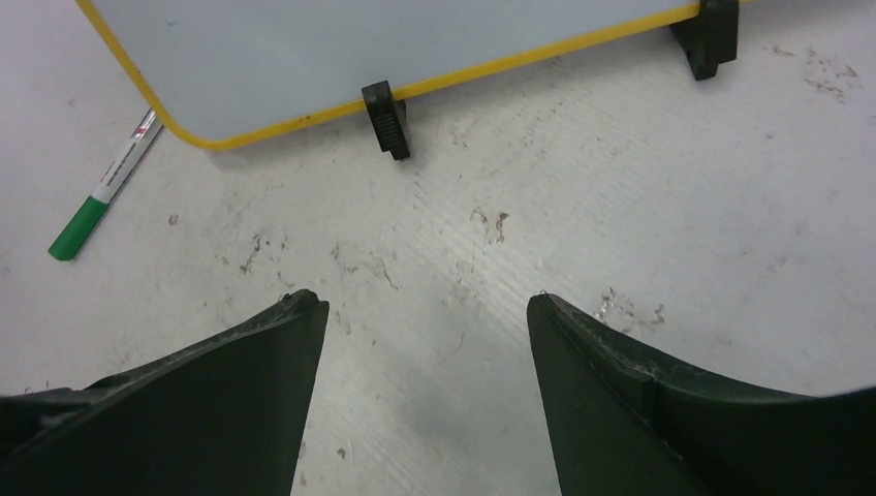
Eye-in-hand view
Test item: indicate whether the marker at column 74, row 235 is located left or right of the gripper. Left!
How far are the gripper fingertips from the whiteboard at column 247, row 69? Around 0.149 meters to the whiteboard at column 247, row 69.
